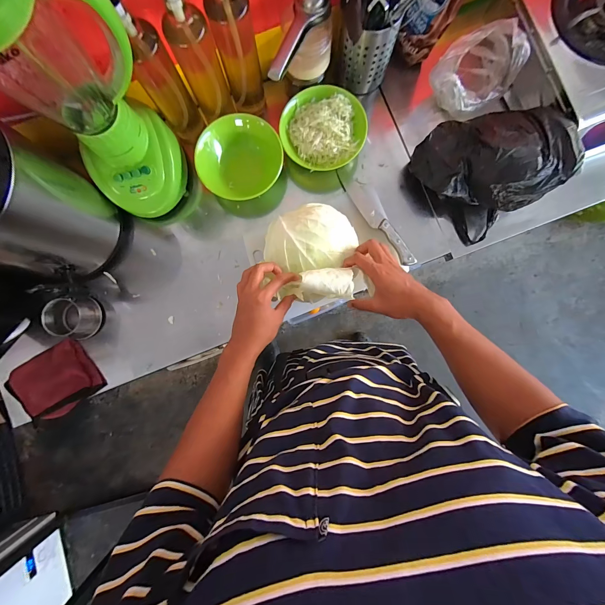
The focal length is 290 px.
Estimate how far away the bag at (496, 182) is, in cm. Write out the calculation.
Edges: (436, 212), (570, 120)
Real size ≈ 31.9 cm
Apparent size = √((570 - 436)² + (212 - 120)²) = 163 px
Distance = focal length × real size / apparent size = 290 × 31.9 / 163 = 56.8 cm
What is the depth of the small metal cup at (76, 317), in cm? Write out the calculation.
Edges: (39, 319), (106, 317)
Real size ≈ 13.9 cm
Apparent size = √((106 - 39)² + (319 - 317)²) = 67 px
Distance = focal length × real size / apparent size = 290 × 13.9 / 67 = 60.2 cm
